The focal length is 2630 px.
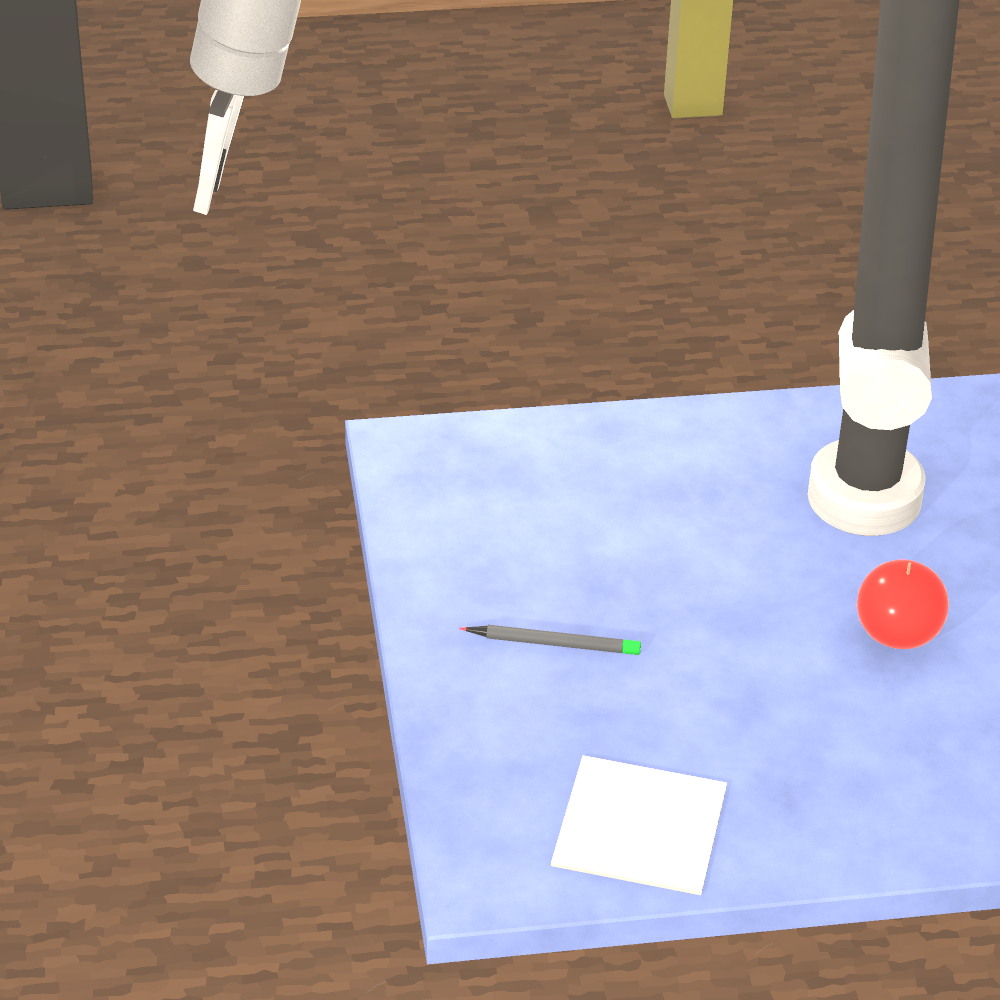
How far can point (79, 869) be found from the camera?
2695mm

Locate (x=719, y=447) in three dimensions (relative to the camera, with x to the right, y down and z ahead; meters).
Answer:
(0.187, -0.045, 2.242)

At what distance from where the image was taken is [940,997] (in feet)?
8.520

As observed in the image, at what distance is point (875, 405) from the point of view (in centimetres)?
207.7

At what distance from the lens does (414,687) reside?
2.014 metres

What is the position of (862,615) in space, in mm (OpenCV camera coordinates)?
(281, 90, 2040)

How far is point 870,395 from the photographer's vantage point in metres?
2.071

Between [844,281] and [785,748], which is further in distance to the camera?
[844,281]

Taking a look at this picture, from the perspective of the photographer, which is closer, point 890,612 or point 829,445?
point 890,612

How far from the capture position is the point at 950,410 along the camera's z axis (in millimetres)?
2288

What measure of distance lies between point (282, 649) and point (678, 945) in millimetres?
593

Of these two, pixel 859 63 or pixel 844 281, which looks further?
pixel 859 63

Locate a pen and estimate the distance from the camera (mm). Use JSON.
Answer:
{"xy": [556, 639], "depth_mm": 2045}

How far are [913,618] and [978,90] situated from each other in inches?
79.62

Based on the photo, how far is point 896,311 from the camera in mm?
2030

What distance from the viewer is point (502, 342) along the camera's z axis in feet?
11.105

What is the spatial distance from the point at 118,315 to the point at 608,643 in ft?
5.003

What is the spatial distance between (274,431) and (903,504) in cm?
125.4
